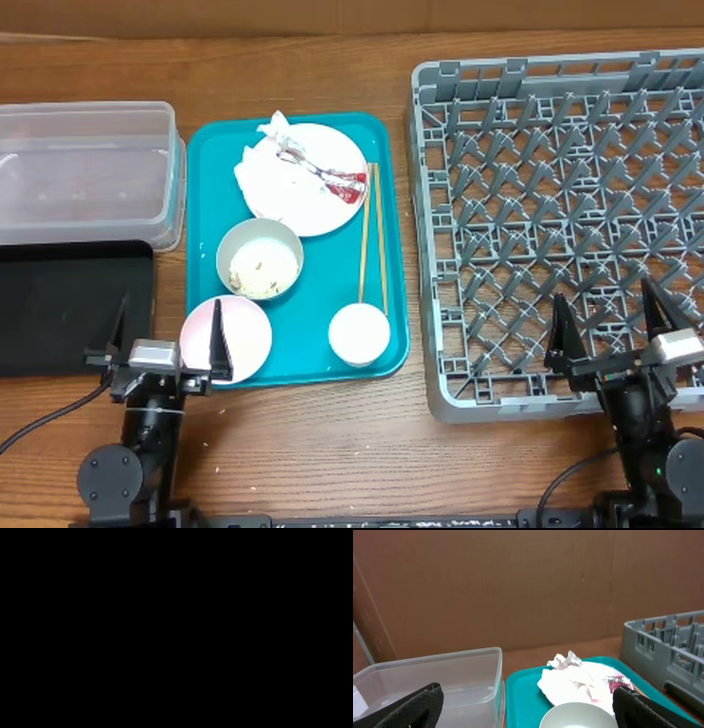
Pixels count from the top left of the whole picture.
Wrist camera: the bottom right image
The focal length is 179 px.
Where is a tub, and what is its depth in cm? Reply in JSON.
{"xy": [436, 675], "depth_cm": 43.1}
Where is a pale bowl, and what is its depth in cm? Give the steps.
Pixel: (575, 716)
Edges: (544, 714), (611, 714)
Span in the image = 611 − 544 = 67 px
True span ≈ 10.4 cm
Depth = focal length × true span / span in the image = 179 × 10.4 / 67 = 27.8 cm
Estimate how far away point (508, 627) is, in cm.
62.3
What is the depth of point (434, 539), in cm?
51.3
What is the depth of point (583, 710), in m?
0.300
